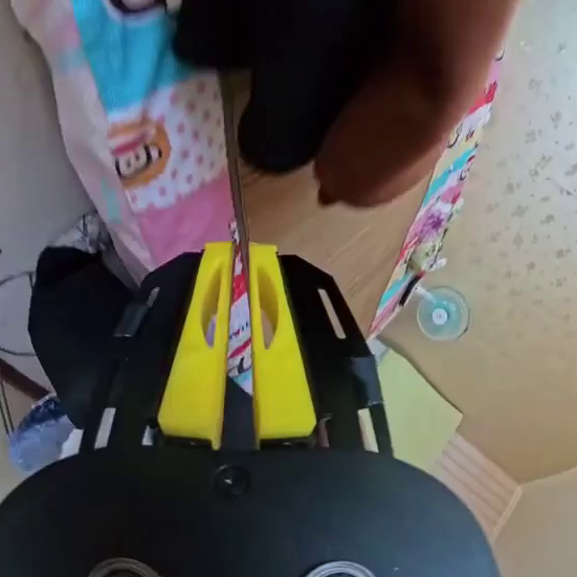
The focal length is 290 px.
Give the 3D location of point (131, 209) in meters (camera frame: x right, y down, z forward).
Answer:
(-0.169, -0.083, 0.282)

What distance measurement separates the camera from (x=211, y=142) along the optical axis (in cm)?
28.6

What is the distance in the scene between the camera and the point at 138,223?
297 mm

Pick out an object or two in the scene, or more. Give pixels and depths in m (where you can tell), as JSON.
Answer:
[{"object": "brown pants", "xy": [442, 1]}, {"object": "patchwork quilt", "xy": [100, 42], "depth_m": 0.149}]

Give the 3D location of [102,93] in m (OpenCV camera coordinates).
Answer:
(-0.156, -0.165, 0.183)

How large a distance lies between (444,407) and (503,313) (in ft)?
3.82

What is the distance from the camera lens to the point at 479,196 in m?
1.38

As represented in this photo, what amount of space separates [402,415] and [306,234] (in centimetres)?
239.4

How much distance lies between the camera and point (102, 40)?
0.487ft

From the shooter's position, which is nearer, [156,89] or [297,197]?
[156,89]

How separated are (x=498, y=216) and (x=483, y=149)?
0.36m

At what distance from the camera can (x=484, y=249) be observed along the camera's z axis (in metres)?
1.52

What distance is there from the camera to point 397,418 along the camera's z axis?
232.9 cm

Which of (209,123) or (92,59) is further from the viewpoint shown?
(209,123)

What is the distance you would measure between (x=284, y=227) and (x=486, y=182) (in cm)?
144.0

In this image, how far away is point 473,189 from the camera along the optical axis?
4.519ft

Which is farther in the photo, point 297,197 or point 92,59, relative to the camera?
point 297,197

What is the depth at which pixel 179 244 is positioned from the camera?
0.34 meters
